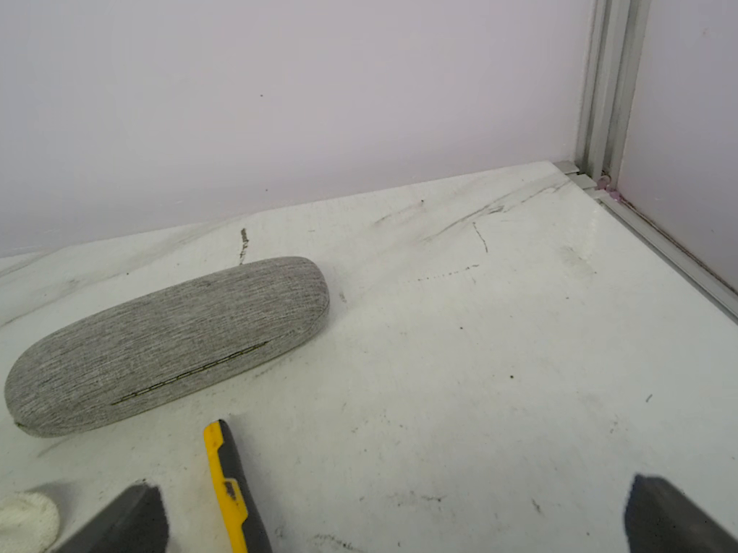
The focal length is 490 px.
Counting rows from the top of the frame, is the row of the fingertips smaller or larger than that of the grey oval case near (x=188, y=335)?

larger

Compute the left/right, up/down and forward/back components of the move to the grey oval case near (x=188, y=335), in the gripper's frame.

left by 9.7 cm, down by 6.6 cm, forward by 13.3 cm

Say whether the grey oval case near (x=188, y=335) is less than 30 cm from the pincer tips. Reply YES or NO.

YES

